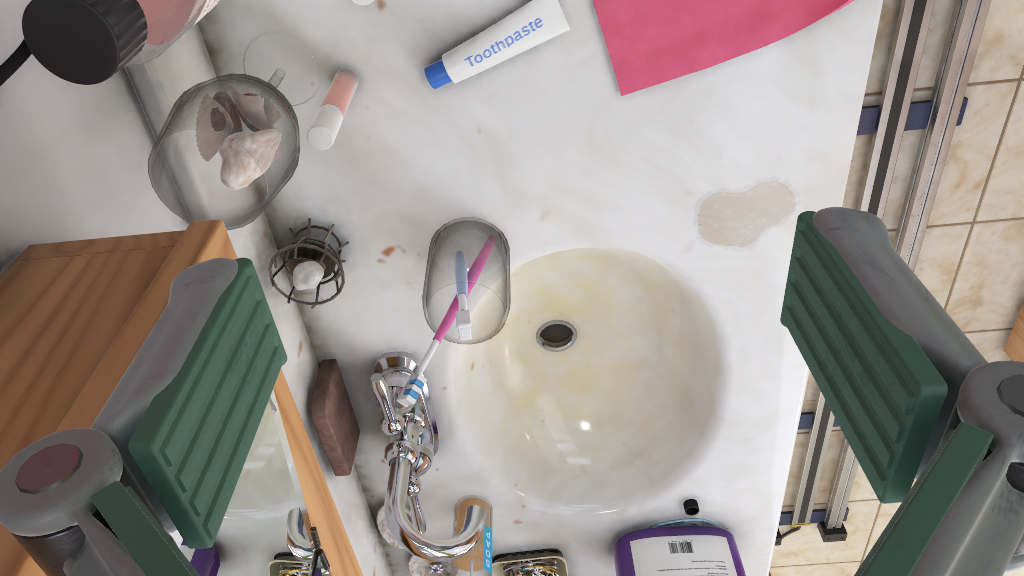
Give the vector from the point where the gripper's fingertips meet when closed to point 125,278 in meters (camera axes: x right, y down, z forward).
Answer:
(-0.189, -0.004, 0.214)

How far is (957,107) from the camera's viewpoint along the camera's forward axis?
143.5 cm

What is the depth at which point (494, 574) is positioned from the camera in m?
1.024

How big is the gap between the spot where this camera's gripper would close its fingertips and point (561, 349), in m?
0.820

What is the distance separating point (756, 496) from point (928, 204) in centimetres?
96.2

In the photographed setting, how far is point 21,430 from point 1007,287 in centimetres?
202.6

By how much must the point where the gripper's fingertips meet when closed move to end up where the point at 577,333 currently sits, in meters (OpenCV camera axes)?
(0.082, 0.059, 0.801)

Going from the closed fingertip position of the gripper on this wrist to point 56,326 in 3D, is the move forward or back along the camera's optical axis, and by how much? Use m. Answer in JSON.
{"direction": "forward", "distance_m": 0.188}

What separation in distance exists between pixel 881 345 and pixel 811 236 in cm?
2.7

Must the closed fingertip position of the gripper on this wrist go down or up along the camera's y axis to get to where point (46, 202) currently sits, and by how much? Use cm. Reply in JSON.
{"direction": "up", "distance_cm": 4.8}

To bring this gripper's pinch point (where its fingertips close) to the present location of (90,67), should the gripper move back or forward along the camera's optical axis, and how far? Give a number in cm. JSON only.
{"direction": "forward", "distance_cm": 22.0}

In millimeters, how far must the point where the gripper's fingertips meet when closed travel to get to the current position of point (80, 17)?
317

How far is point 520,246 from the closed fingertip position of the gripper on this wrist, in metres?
0.574

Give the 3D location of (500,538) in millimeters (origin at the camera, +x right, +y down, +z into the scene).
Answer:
(-16, 342, 993)

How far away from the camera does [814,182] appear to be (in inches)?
26.33

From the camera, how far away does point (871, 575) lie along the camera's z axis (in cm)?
7.3

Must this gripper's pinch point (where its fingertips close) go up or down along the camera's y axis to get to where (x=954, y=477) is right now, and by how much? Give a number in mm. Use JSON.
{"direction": "down", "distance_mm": 21}

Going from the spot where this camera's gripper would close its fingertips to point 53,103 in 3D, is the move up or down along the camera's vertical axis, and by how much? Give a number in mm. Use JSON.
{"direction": "up", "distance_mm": 108}

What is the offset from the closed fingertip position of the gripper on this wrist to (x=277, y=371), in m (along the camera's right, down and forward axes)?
(-0.047, 0.016, 0.001)

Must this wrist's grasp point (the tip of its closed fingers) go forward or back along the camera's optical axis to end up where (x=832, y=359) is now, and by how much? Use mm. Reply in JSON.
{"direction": "back", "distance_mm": 20}
